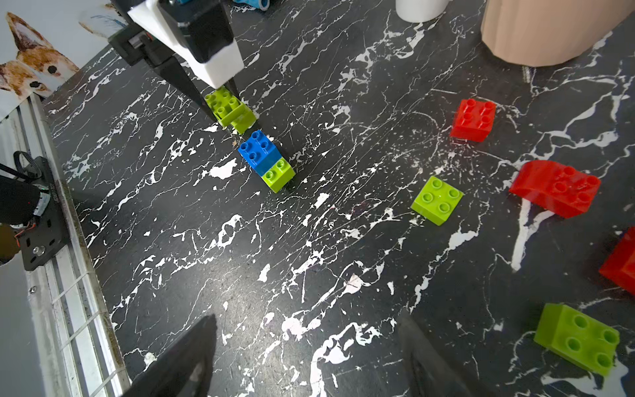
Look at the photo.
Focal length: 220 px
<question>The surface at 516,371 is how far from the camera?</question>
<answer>Roughly 0.176 metres from the viewpoint.</answer>
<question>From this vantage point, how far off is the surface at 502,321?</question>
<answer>Roughly 0.187 metres from the viewpoint.</answer>
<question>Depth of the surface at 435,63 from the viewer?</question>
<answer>Close to 0.278 metres.</answer>
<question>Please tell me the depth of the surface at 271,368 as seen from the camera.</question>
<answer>Depth: 0.216 metres.</answer>
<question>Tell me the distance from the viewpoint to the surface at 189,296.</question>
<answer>Close to 0.258 metres.</answer>
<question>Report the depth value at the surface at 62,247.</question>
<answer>It's 0.325 metres away.</answer>
